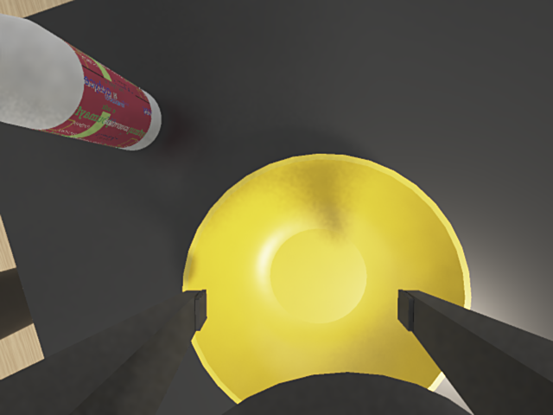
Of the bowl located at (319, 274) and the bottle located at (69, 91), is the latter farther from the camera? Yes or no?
no

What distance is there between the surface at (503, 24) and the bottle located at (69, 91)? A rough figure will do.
26 centimetres

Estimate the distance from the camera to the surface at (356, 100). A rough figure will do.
22 centimetres

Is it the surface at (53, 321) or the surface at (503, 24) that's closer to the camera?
the surface at (503, 24)

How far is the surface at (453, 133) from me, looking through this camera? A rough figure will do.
22 centimetres

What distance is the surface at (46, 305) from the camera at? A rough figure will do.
25 centimetres

